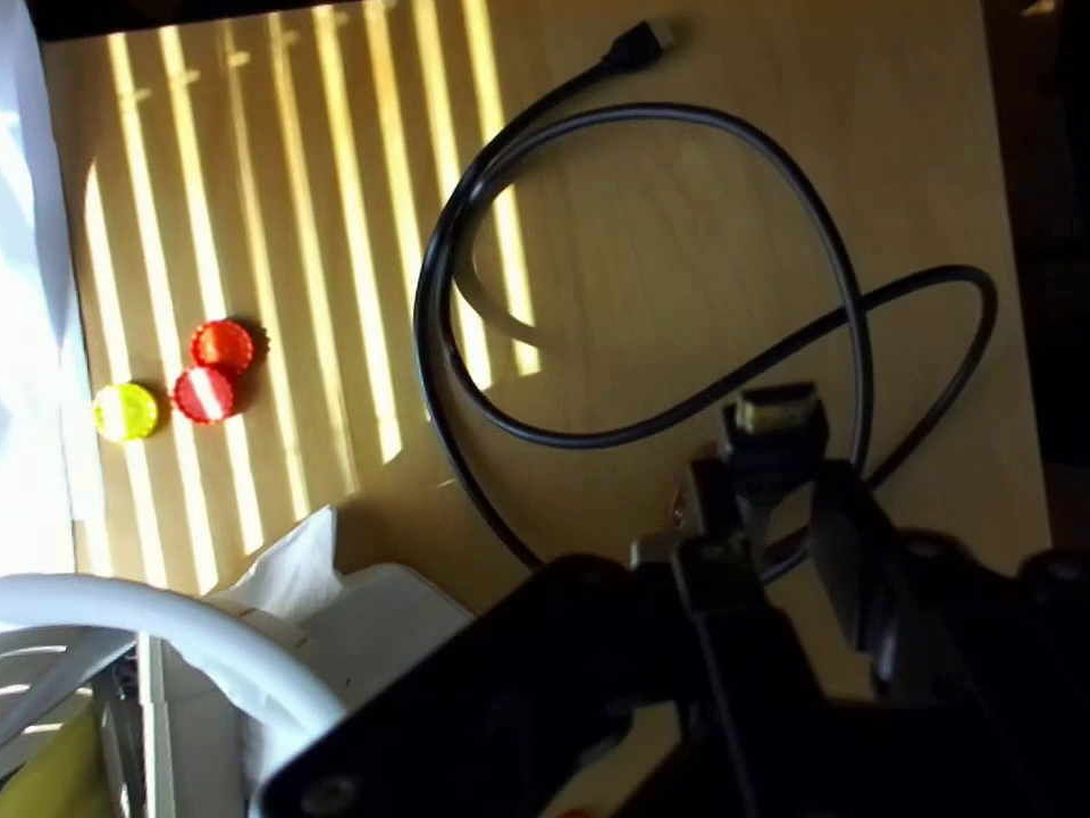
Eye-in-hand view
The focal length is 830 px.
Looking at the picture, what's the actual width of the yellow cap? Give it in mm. 34
